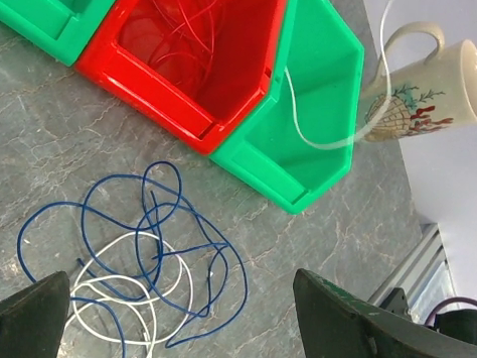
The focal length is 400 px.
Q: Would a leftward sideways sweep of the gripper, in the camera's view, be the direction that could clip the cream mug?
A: no
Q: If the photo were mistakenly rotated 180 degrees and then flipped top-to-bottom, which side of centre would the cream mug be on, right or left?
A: left
